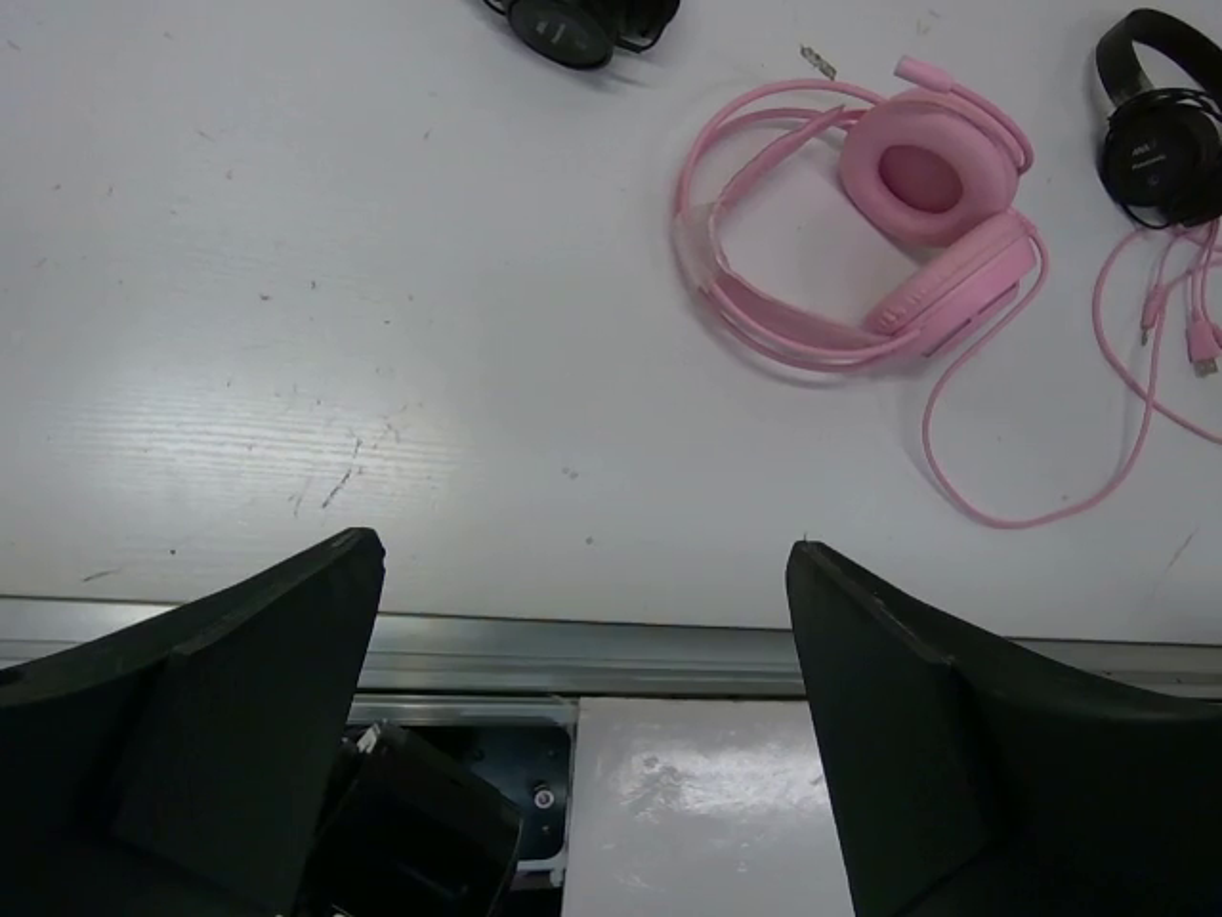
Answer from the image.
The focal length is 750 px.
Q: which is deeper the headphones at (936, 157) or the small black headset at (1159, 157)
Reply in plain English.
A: The small black headset lies farther out.
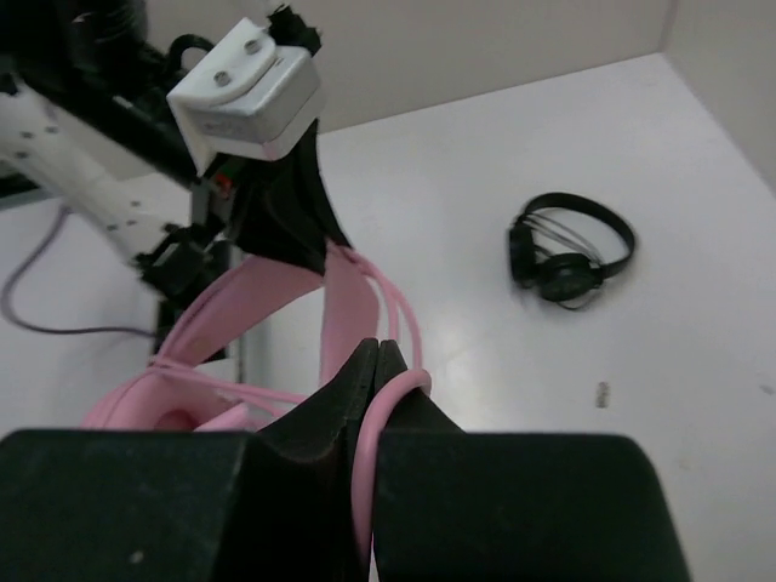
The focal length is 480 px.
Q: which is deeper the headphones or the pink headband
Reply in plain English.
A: The headphones lies farther out.
